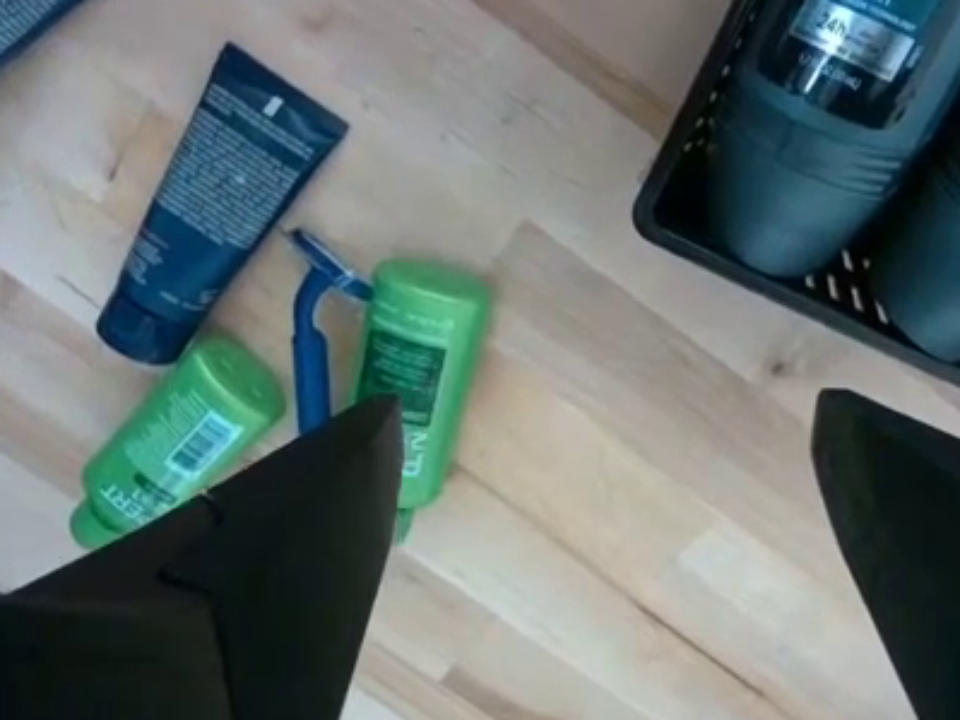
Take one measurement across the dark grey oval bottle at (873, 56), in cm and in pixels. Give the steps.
Physical span ≈ 4.2 cm
Opposite edges: (765, 2), (950, 95)
Span in pixels = sqrt((950 - 765)^2 + (95 - 2)^2) = 207 px
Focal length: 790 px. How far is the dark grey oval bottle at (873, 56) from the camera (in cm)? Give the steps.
Distance from the camera = focal length * physical span / span in pixels = 790 * 4.2 / 207 = 16.0 cm
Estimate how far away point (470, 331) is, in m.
0.242
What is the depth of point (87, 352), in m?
0.290
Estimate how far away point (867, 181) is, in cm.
16.7
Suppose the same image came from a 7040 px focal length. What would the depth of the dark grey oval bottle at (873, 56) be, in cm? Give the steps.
Distance from the camera = focal length * physical span / span in pixels = 7040 * 4.2 / 207 = 142.8 cm
